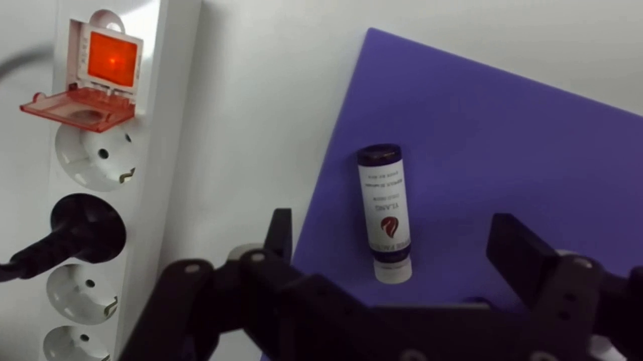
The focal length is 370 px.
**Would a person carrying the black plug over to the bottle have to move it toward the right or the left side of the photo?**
Right

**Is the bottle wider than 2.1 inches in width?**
No

